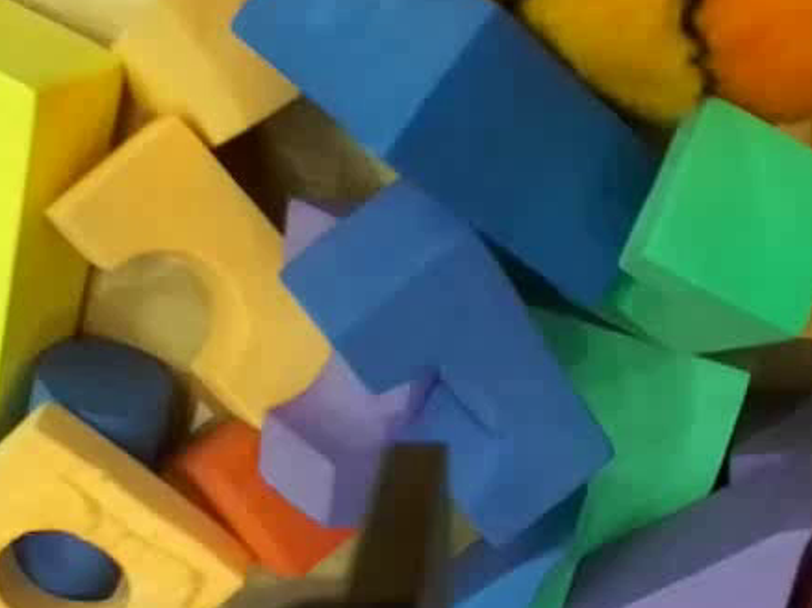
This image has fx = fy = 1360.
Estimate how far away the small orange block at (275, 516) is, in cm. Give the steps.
Physical size: about 5.0 cm
Edge pixels: (196, 437), (320, 561)
Size in pixels = sqrt((320 - 196)^2 + (561 - 437)^2) = 175 px
Distance from the camera = focal length * physical size / size in pixels = 1360 * 5.0 / 175 = 38.9 cm
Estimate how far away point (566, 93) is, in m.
0.268
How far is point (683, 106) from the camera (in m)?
0.269
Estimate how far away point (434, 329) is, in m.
0.284
